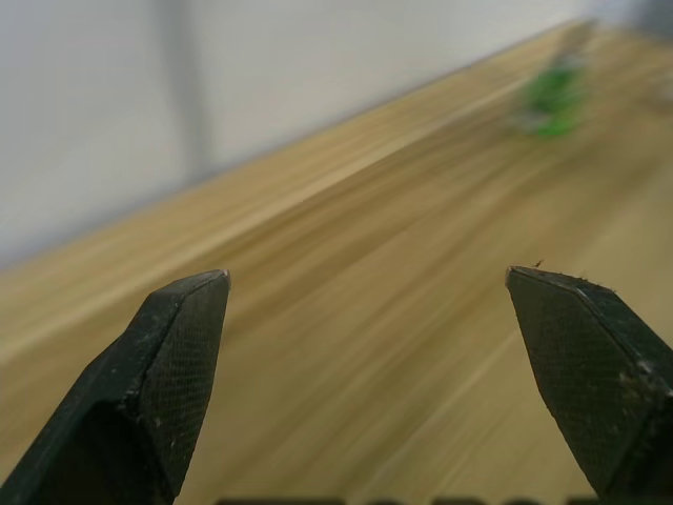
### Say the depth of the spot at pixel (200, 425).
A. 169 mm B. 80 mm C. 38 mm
B.

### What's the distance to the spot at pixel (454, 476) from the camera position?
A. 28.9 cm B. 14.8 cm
B.

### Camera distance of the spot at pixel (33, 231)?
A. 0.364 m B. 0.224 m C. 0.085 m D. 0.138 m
B.

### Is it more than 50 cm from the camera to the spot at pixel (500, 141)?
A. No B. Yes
A.

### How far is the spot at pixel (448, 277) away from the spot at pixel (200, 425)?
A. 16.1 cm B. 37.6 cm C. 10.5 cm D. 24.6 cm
A.

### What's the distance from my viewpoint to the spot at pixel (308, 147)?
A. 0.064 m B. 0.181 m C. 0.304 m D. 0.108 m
C.

